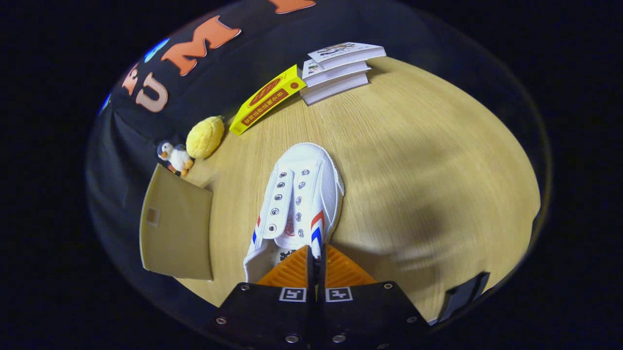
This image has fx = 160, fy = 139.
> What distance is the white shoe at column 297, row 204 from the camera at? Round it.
around 0.16 metres
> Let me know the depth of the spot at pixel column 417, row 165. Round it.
around 0.15 metres
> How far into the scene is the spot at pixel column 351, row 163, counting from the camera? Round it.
around 0.19 metres
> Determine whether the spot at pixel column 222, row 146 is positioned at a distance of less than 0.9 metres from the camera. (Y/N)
Y
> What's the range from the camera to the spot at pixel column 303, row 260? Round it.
around 0.11 metres
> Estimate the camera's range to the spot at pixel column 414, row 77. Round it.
around 0.22 metres
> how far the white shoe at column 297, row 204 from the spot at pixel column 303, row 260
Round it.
around 0.07 metres
